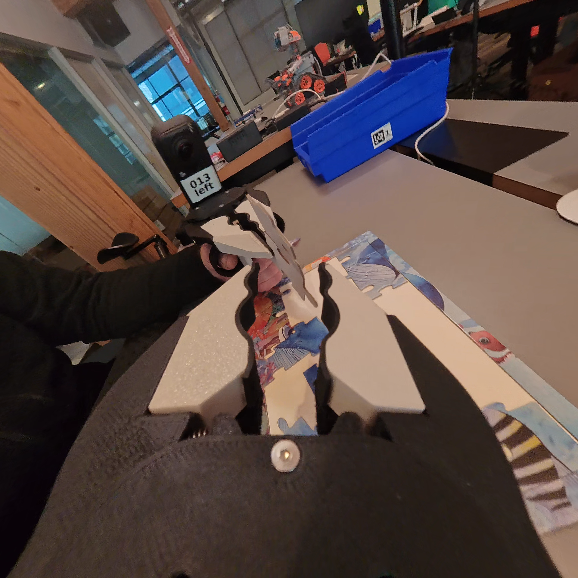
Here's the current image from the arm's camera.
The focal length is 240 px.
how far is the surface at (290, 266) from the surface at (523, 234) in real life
24 cm
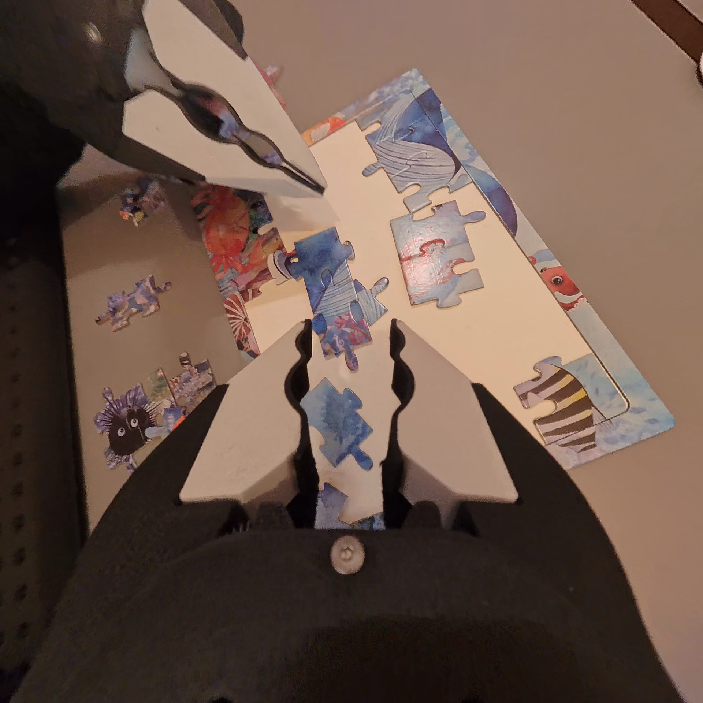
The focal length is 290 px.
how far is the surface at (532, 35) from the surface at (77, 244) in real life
42 cm
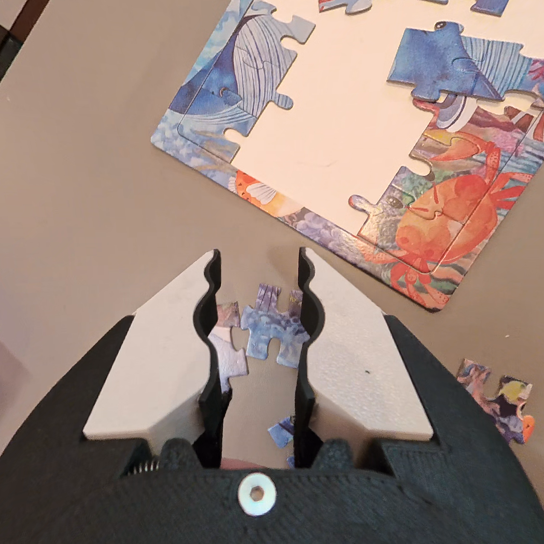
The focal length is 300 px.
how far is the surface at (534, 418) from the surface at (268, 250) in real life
17 cm
